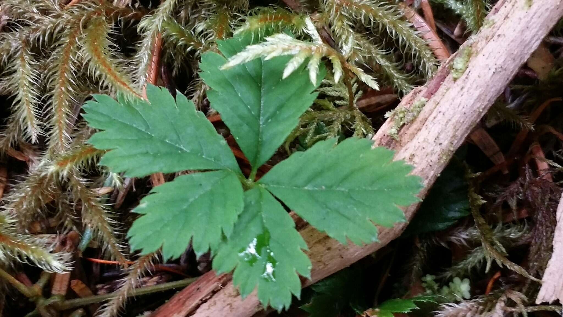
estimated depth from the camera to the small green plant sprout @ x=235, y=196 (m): 0.08
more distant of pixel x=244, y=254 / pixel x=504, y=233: pixel x=504, y=233
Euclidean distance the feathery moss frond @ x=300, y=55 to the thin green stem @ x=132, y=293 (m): 0.06
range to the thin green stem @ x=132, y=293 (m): 0.09
